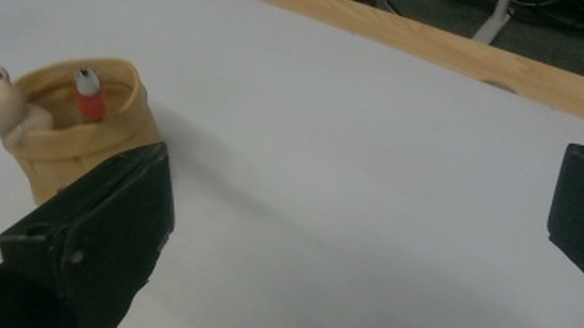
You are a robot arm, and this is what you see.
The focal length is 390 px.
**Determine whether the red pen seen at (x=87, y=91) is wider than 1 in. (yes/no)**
No

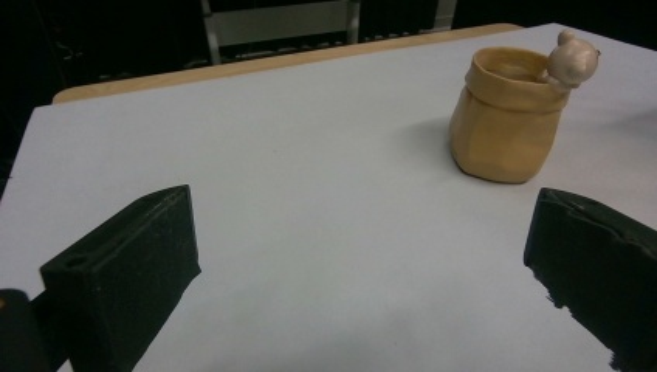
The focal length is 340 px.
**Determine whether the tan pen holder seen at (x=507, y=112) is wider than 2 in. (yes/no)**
Yes

